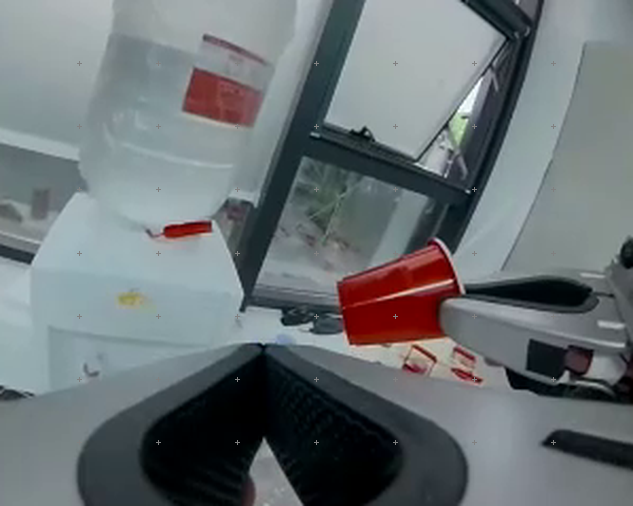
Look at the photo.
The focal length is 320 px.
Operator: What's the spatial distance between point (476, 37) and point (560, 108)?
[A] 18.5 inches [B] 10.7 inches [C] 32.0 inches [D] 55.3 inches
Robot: A
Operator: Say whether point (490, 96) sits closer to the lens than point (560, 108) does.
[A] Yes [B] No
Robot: B
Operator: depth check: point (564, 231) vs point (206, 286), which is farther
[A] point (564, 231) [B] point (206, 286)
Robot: A
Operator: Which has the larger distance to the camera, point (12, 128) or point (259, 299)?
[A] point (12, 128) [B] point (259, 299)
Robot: B
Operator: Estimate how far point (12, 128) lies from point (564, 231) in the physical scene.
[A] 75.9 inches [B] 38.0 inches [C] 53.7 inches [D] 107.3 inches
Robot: A
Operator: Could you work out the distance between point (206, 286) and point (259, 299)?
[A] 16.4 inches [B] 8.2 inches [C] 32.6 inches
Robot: C
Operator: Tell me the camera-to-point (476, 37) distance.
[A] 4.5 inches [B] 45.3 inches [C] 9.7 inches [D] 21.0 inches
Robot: B
